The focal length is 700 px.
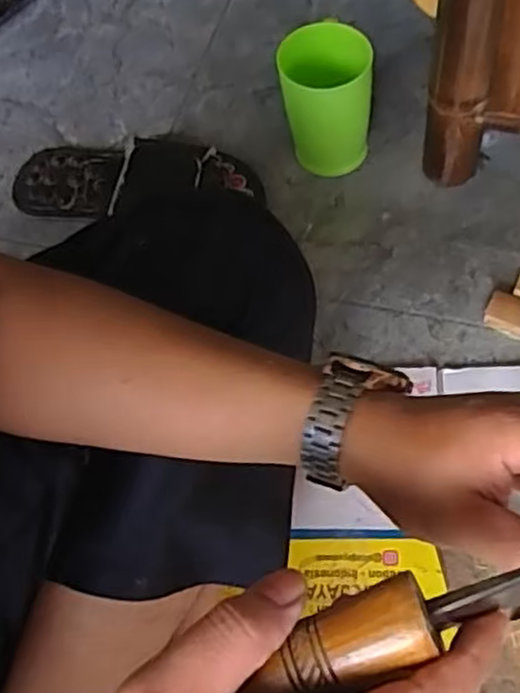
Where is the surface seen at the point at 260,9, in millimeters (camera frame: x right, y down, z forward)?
(1, -433, 899)

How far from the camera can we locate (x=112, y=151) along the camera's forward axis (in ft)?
2.65

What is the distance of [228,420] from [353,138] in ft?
1.39

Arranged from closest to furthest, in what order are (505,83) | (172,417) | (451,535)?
(451,535)
(172,417)
(505,83)

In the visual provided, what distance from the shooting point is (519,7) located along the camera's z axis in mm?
521

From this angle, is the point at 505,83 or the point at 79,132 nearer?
the point at 505,83

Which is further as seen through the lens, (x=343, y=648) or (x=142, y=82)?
(x=142, y=82)

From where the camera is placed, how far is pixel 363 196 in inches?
28.80

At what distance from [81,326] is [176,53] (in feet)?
1.98

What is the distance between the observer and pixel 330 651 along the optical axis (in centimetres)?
23.5

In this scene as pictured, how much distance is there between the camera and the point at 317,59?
66.5 centimetres

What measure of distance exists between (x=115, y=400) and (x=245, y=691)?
0.18 meters

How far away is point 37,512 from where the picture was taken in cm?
46.1

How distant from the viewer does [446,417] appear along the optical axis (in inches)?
11.90

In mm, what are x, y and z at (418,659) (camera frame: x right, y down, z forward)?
(52, 102, 228)

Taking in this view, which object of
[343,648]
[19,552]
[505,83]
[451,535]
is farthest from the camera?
[505,83]

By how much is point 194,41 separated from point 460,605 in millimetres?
803

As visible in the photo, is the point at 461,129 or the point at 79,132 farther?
the point at 79,132

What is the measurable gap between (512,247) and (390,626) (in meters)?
0.53

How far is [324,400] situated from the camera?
342 millimetres

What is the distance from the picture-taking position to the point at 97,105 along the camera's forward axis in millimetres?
848

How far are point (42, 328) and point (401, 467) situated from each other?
0.657 feet

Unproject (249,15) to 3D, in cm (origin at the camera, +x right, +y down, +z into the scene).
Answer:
(-1.2, -42.4, 89.5)
